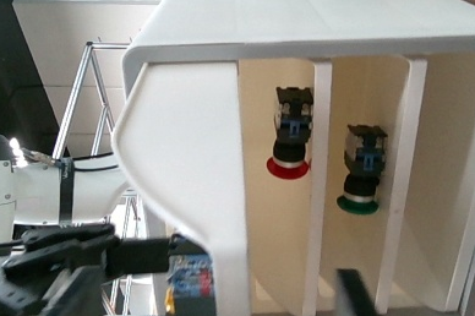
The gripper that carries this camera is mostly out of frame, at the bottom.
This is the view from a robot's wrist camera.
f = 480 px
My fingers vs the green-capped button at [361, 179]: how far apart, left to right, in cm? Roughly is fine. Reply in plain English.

The horizontal offset in the image from the tool tip to the green-capped button at [361, 179] is 11 centimetres right.

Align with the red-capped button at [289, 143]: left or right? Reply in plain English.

Compared with the jaws, the red-capped button at [289, 143] is off to the right.

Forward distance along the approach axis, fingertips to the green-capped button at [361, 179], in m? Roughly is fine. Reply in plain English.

Measured along the approach axis, the fingertips are short of the green-capped button at [361, 179] by 0.27 metres.

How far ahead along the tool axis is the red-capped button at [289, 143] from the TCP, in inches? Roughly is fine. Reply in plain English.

In the gripper's forward direction, the gap from the tips to the red-capped button at [289, 143] measures 10 inches.

